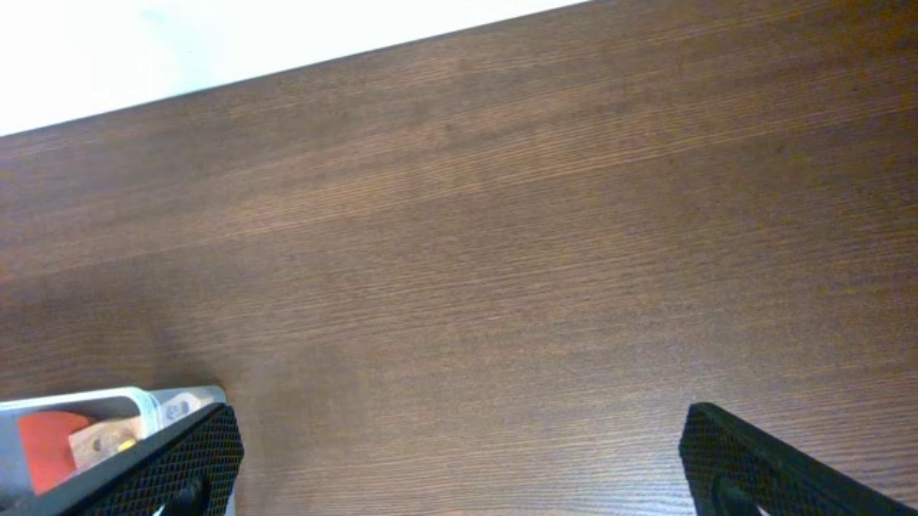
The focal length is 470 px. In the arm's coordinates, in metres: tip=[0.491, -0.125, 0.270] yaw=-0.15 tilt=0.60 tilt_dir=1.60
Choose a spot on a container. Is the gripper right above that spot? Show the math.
Container: at (161, 407)
Going straight down, the gripper lands at: (498, 355)
Error right in the image ≈ -0.236 m
Error up in the image ≈ -0.036 m
Image right, in the arm's axes = (cos(yaw), sin(yaw)) = (cos(-0.15), sin(-0.15)) = (0.989, -0.149)
Image up, in the arm's axes = (-sin(yaw), cos(yaw)) = (0.149, 0.989)
Move = error right × image right + error up × image up = -0.236 × (0.989, -0.149) + (-0.036) × (0.149, 0.989) = (-0.239, 0.000) m
New position = tip + move = (0.491, -0.125) + (-0.239, 0.000) = (0.252, -0.125) m
Length of the move = √((-0.239)² + 0.000²) = 0.239 m
Lined up (within 0.02 m)? 0.239 ≥ 0.02, so no
